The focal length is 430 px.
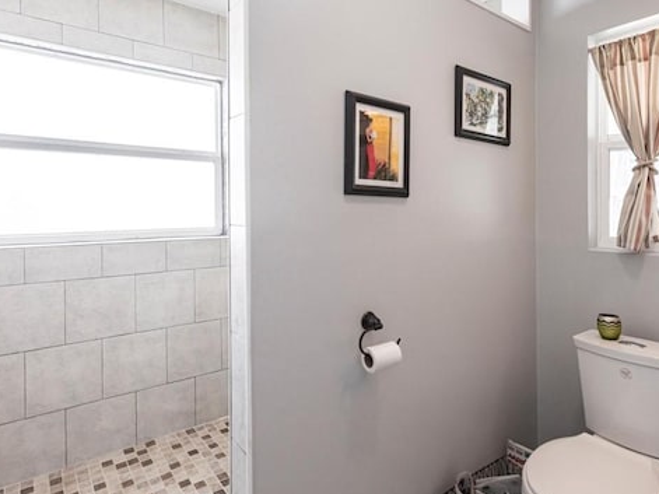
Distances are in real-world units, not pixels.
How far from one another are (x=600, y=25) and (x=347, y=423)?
213 centimetres

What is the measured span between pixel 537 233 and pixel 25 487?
9.61ft

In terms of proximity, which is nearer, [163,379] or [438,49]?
[438,49]

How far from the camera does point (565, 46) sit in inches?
83.7

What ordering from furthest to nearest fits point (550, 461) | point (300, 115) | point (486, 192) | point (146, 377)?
point (146, 377), point (486, 192), point (550, 461), point (300, 115)

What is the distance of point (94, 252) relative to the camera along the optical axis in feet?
7.89

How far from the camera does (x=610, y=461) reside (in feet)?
5.31

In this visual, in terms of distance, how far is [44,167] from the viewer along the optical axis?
231cm

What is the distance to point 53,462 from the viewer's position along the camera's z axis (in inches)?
90.8

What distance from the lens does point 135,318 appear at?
255 centimetres

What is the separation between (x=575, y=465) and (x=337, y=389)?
951 mm

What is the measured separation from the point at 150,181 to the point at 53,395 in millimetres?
1282

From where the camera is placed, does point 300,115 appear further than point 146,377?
No

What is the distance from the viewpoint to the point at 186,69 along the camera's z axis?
2695 millimetres

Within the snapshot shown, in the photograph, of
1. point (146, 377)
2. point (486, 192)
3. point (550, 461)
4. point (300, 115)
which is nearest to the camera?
point (300, 115)

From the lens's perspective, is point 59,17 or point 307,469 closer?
point 307,469

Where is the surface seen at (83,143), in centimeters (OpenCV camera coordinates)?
(-135, -57, 240)

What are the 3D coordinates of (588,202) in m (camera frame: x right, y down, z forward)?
(1.28, -0.22, 2.09)

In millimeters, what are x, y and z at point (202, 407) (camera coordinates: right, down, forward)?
(-821, 1042, 2822)

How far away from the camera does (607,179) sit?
6.88ft

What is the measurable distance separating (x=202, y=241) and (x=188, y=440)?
4.00 ft

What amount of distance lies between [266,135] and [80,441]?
211 centimetres

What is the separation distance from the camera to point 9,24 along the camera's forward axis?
2.13 meters
